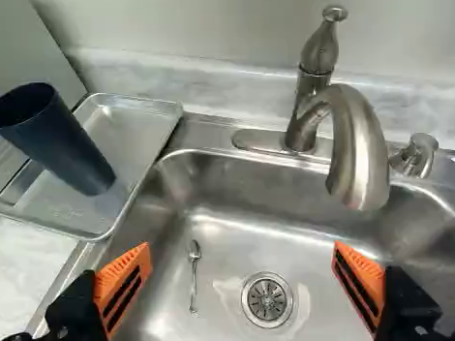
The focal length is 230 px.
Planning a pinch grasp: is the dark blue cup at (62, 141) narrower than the 6 centimetres finger gap? Answer: No.
Depth estimate for the dark blue cup at (62, 141), please. Answer in cm. Answer: About 31.3 centimetres.
Let me know the depth of the metal tray at (46, 218). Answer in cm. Answer: About 39.1 centimetres.
For the log: distance between the dark blue cup at (62, 141) and the metal tray at (46, 218) in cm? Answer: About 16.1 centimetres.
